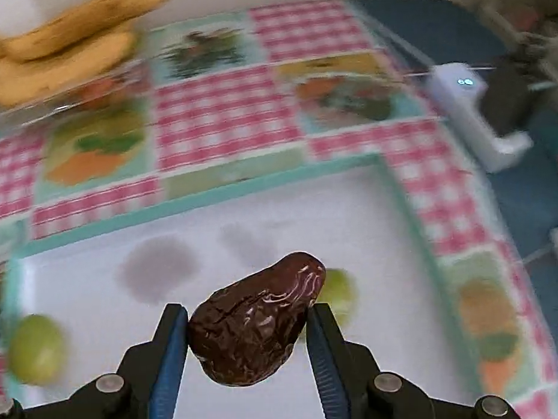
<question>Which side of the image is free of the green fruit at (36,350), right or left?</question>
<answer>right</answer>
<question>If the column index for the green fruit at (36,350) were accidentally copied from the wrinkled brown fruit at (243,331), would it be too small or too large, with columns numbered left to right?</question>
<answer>too large</answer>
